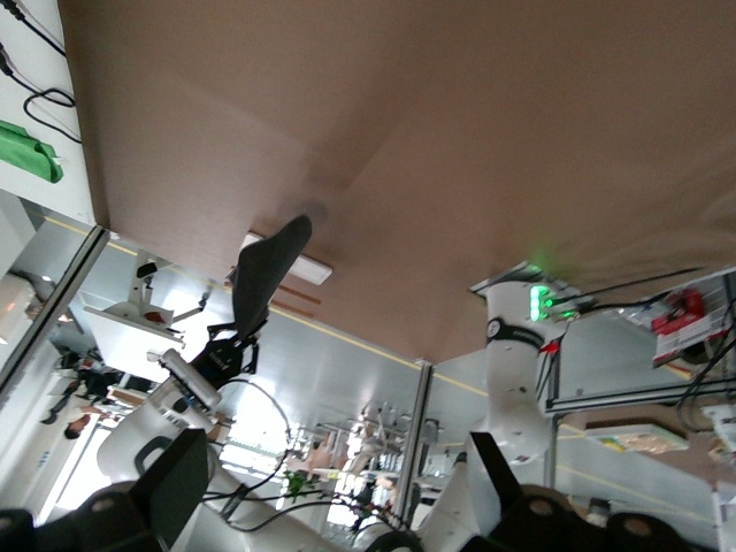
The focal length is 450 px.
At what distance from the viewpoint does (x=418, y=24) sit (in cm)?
56.2

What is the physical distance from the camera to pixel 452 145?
722mm

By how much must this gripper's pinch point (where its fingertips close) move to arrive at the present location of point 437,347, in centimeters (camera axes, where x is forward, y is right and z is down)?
(133.9, 23.5, 17.6)

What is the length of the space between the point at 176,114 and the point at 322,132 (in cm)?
28.3

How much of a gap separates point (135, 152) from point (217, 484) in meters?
0.699

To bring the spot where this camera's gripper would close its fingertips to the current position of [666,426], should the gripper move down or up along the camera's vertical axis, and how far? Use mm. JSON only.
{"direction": "down", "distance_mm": 490}

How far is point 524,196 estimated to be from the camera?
0.783m

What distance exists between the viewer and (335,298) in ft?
4.430

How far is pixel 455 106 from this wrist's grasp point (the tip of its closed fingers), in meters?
0.600

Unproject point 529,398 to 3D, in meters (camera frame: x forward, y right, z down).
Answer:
(0.863, 0.309, 0.235)

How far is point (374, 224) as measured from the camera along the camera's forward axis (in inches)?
38.24

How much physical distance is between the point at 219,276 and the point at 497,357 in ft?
2.985

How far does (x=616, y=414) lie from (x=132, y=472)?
1651 mm

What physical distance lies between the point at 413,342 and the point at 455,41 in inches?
42.41

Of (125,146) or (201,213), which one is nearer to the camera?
(125,146)

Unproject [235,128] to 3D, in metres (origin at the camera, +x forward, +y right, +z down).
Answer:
(0.812, -0.249, -0.274)

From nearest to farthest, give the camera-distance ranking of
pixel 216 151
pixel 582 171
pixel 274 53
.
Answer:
pixel 274 53
pixel 582 171
pixel 216 151

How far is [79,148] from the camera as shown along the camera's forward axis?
992 mm

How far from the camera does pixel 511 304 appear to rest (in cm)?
98.8

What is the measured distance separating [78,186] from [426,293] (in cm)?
94.6

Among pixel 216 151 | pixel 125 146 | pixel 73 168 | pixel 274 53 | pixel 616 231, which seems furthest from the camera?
pixel 73 168

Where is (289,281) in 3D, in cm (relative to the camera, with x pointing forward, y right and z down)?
(131.7, -24.1, 1.0)

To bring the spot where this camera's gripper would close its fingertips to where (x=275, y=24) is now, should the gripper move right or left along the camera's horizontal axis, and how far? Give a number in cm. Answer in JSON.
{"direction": "left", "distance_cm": 12.1}

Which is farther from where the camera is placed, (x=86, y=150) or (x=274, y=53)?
(x=86, y=150)

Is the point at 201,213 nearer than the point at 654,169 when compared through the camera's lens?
No

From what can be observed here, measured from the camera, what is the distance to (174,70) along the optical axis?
0.727 meters

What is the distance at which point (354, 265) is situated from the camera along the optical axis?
1146 mm
